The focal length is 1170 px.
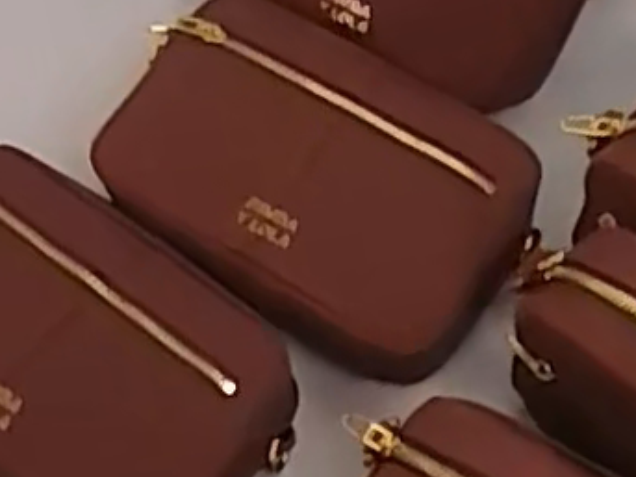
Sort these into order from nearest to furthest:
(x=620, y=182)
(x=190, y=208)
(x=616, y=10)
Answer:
(x=620, y=182) < (x=190, y=208) < (x=616, y=10)

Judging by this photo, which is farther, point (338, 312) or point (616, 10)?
point (616, 10)

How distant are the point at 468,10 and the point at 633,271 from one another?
0.587ft

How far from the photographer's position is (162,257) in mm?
527

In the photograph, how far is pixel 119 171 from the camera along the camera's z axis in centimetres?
54.0

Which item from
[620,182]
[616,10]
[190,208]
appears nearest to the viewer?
[620,182]

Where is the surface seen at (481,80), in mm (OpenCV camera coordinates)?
(82, -79, 590)

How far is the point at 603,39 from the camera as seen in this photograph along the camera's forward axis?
64.5 cm

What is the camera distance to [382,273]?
20.24 inches

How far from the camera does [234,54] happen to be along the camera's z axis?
560 millimetres

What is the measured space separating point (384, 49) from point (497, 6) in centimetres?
5.8

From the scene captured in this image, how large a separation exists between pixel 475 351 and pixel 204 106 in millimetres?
177

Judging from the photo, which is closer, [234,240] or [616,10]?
[234,240]

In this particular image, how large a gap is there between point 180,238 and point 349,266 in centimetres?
7.7

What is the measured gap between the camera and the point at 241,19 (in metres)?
0.56

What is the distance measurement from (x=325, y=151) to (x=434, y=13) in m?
0.09

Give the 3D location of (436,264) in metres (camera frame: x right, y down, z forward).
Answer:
(0.052, 0.011, 0.512)

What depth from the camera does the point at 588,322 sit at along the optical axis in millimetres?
440

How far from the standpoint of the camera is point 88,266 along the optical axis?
0.52 m

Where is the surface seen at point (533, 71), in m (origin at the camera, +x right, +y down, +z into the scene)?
(0.107, -0.083, 0.585)

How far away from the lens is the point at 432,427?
44.1cm

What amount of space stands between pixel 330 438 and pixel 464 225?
0.12 meters
